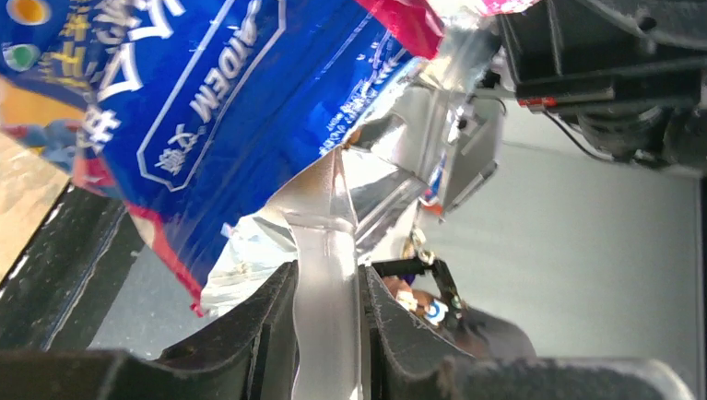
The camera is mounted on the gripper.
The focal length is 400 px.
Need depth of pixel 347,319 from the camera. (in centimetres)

12.6 centimetres.

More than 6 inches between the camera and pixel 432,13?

no

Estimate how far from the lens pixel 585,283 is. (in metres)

It's 2.853 metres away.

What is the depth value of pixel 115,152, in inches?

5.1 inches.

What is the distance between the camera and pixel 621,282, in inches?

Its depth is about 110.7 inches.

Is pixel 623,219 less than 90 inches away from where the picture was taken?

no

